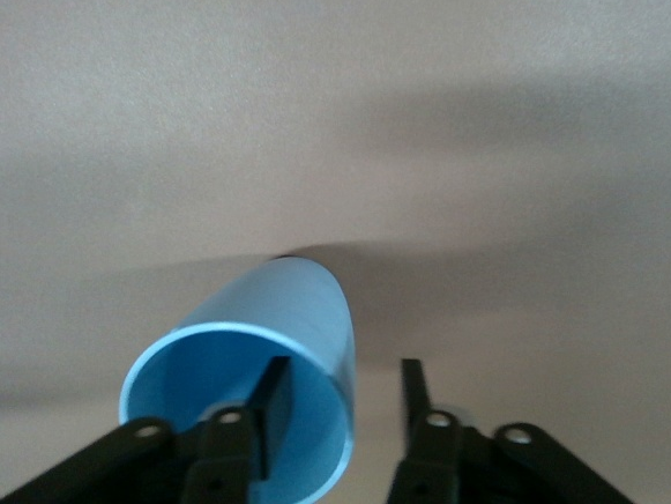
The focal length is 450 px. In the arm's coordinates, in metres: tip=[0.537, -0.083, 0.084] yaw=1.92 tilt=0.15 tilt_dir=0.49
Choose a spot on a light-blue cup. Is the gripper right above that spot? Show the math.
Light-blue cup: at (285, 308)
Going straight down, the gripper lands at: (345, 400)
Gap right in the picture ≈ -0.020 m
Gap up in the picture ≈ 0.036 m
Picture right, in the arm's axes = (cos(yaw), sin(yaw)) = (cos(1.92), sin(1.92)) = (-0.342, 0.940)
Picture up, in the arm's axes = (-sin(yaw), cos(yaw)) = (-0.940, -0.342)
Move = gap right · picture right + gap up · picture up = -0.020 · (-0.342, 0.940) + 0.036 · (-0.940, -0.342) = (-0.027, -0.031) m
Target = tip + move = (0.537, -0.083) + (-0.027, -0.031) = (0.510, -0.114) m
Length of the move = √((-0.027)² + (-0.031)²) = 0.041 m
Lined up (within 0.02 m)? 0.041 ≥ 0.02, so no
